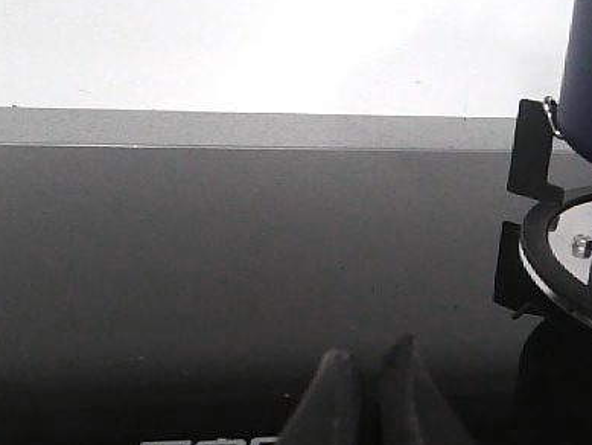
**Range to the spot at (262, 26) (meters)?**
0.528 meters

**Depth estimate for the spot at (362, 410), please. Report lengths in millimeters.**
102 millimeters

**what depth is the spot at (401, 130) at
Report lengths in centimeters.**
52.5 centimeters

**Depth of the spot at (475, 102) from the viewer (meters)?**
0.559 meters

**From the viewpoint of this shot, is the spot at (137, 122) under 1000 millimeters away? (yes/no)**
yes

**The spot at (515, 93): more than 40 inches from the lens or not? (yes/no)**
no

